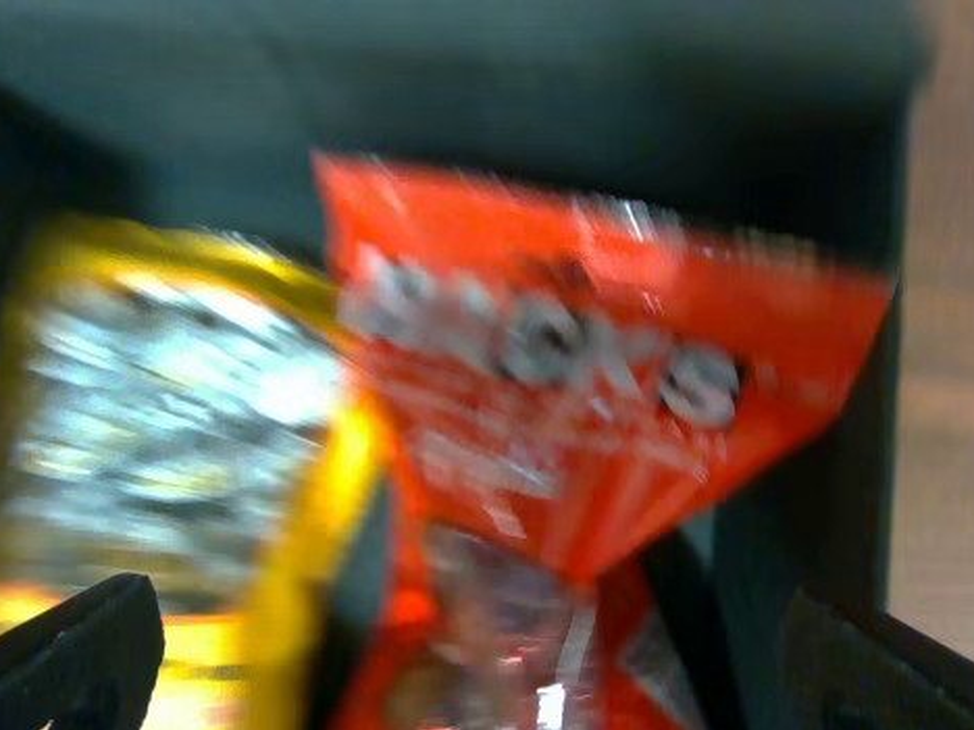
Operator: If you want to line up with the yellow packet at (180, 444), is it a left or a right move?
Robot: My answer: left.
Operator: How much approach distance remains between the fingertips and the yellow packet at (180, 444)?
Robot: About 2.6in along the axis.
